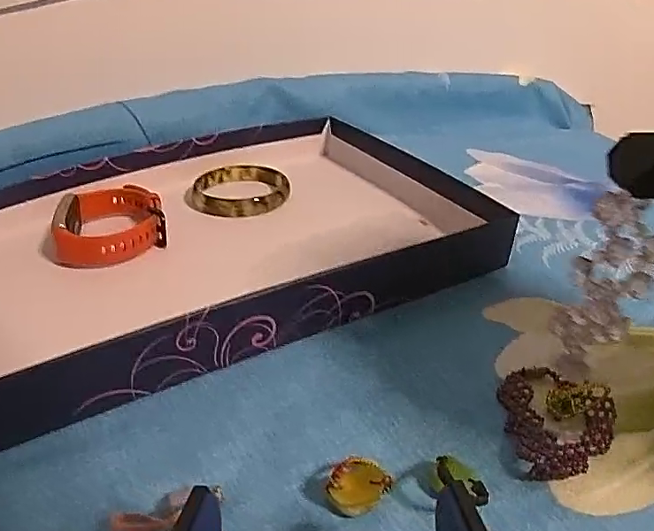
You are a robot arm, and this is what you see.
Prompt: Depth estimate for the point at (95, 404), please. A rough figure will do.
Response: approx. 7 in

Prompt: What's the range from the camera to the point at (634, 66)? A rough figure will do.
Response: approx. 28 in

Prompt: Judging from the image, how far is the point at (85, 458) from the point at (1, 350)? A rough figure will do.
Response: approx. 3 in

